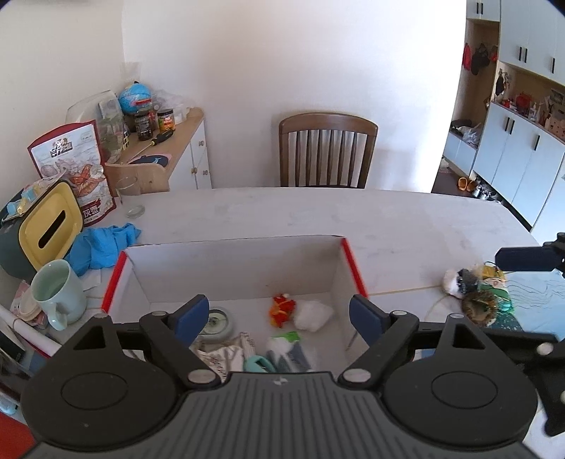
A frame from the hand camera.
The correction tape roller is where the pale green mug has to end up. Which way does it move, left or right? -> Right
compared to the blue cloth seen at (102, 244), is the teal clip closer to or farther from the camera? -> Closer
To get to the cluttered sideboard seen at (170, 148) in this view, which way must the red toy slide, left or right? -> Left
